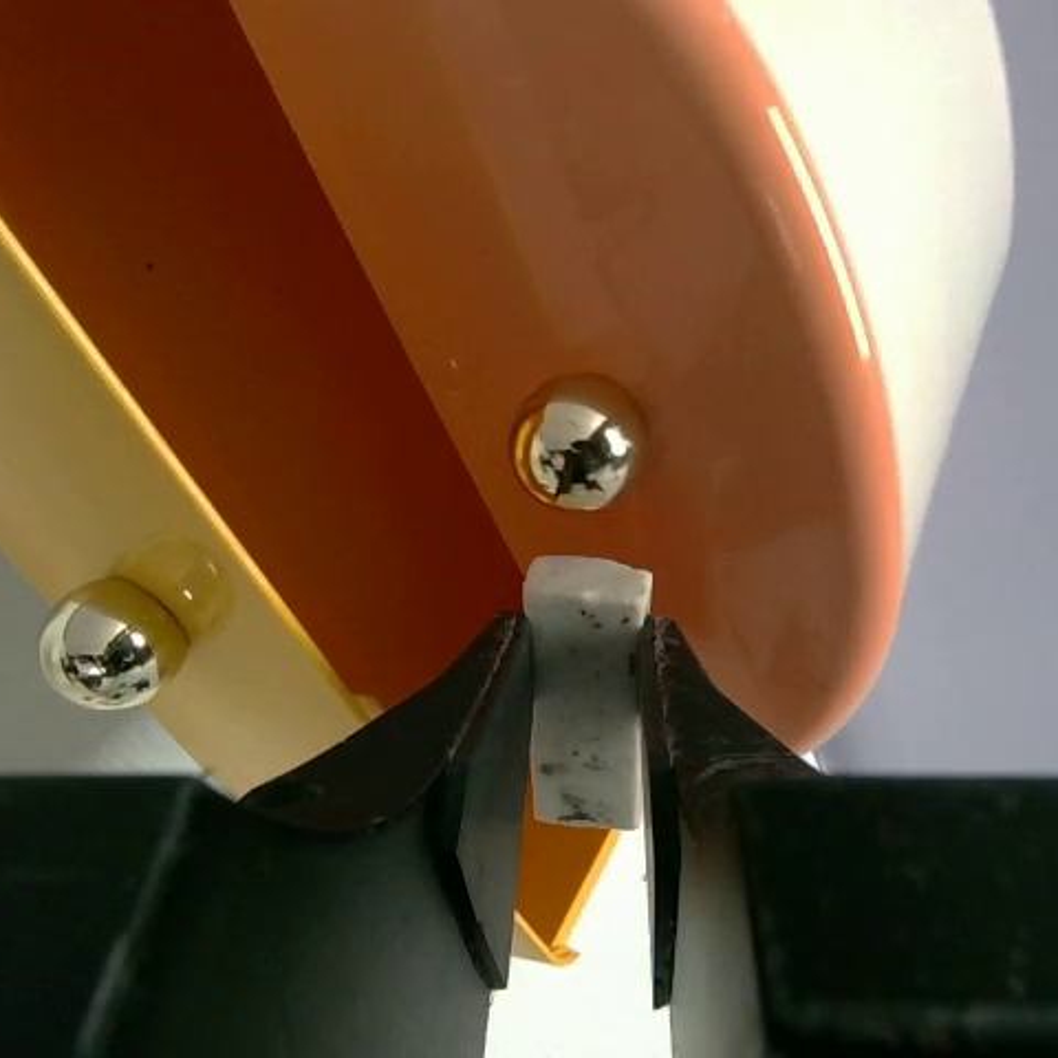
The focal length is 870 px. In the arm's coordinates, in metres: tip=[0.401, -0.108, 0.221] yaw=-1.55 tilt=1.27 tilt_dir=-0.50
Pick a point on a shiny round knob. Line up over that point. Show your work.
Shiny round knob: pixel (113, 644)
Going straight down, the gripper lands at: (23, 623)
Offset right in the image ≈ -0.046 m (as if seen from straight overhead; perspective puts the point's pixel right of the landing spot)
Offset up in the image ≈ -0.002 m
Image right, in the arm's axes = (cos(yaw), sin(yaw)) = (cos(-1.55), sin(-1.55)) = (0.021, -1.000)
Image up, in the arm's axes = (-sin(yaw), cos(yaw)) = (1.000, 0.021)
Move = offset right × image right + offset up × image up = -0.046 × (0.021, -1.000) + (-0.002) × (1.000, 0.021) = (-0.003, 0.046) m
Target = tip + move = (0.401, -0.108) + (-0.003, 0.046) = (0.398, -0.062) m
Distance to move = √((-0.003)² + 0.046²) = 0.046 m
Already lined up (within 0.02 m)? 0.046 ≥ 0.02, so no
